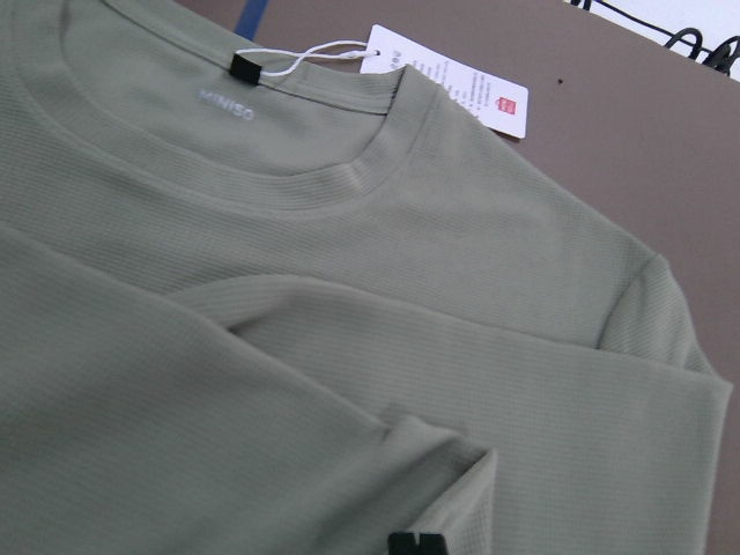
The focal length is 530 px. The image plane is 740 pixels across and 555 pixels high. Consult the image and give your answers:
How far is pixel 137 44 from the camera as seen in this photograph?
247mm

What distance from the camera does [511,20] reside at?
34.4cm

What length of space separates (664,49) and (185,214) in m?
0.36

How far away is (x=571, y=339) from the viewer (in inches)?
10.38

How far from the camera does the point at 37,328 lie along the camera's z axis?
18.9 cm

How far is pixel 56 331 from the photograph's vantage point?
0.19 m

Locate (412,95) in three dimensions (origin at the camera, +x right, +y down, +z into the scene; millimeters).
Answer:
(22, -96, 284)

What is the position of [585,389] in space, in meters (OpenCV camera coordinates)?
(0.101, 0.053, 0.252)

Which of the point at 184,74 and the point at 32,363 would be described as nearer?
the point at 32,363

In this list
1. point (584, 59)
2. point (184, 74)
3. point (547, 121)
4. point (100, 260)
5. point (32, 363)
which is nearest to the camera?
point (32, 363)

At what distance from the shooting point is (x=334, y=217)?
0.24m

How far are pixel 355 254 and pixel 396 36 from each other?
14.3 centimetres

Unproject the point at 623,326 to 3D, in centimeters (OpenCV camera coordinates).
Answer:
(13.0, 2.6, 27.5)

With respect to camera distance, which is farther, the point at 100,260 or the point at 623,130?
the point at 623,130

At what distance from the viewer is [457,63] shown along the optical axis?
0.31m

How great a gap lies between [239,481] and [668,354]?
223 mm

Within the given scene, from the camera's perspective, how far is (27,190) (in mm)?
207

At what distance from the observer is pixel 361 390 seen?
218mm

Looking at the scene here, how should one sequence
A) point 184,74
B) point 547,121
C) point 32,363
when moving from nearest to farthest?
point 32,363, point 184,74, point 547,121

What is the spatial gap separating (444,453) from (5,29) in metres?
0.26

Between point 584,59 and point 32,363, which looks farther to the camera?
point 584,59

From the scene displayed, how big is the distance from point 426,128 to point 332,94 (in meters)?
0.05
